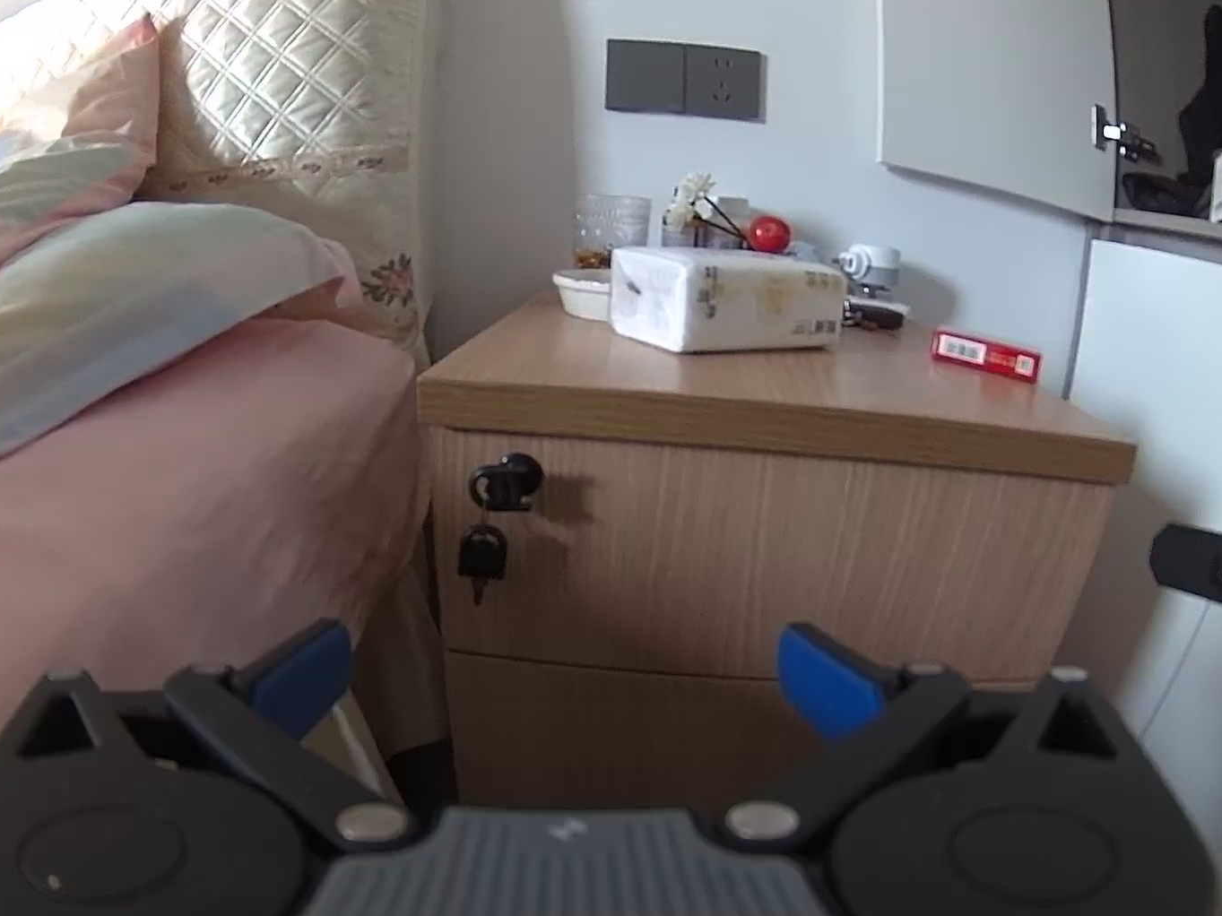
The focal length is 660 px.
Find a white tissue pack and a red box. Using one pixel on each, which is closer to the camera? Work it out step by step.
White tissue pack: at (675, 297), depth ≈ 36.7 cm
Red box: at (964, 349), depth ≈ 41.5 cm
Depths: 36.7 < 41.5
Answer: white tissue pack
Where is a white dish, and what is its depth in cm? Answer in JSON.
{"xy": [580, 284], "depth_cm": 47.6}
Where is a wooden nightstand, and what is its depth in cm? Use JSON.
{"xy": [870, 490], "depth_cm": 31.5}
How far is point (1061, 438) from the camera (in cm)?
28.1
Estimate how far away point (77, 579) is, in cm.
21.2
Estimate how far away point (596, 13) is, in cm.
61.0
